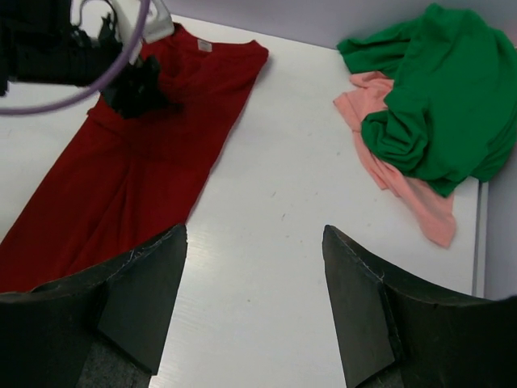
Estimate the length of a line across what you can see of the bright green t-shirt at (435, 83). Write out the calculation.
Real size ≈ 24.4 cm
Opposite edges: (412, 20), (470, 175)
Size in pixels = √((470 - 412)² + (175 - 20)²) = 165 px
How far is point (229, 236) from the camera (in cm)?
44.4
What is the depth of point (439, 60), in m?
0.441
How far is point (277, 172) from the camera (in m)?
0.479
